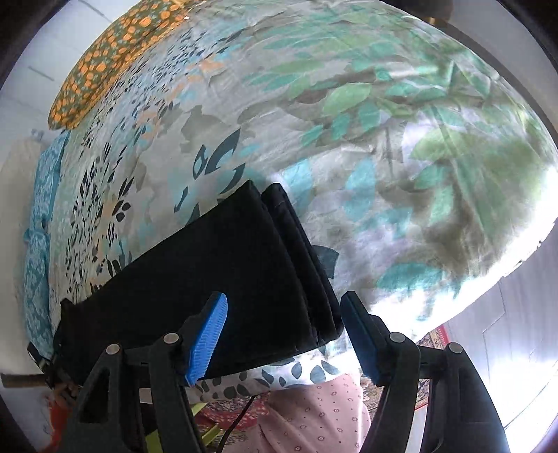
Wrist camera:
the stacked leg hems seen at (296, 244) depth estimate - 15.3cm
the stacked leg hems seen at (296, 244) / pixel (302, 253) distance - 0.8cm
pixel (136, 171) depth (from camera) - 28.7cm
